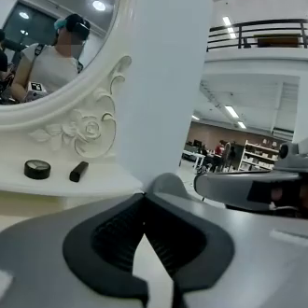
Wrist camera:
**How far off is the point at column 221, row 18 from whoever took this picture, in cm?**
265.7 cm

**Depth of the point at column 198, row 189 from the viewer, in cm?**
14.6 cm

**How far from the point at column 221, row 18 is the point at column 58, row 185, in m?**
5.030 m

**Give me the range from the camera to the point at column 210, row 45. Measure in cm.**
262.5 cm

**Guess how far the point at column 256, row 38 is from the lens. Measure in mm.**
2008 mm

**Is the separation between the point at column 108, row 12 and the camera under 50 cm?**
yes

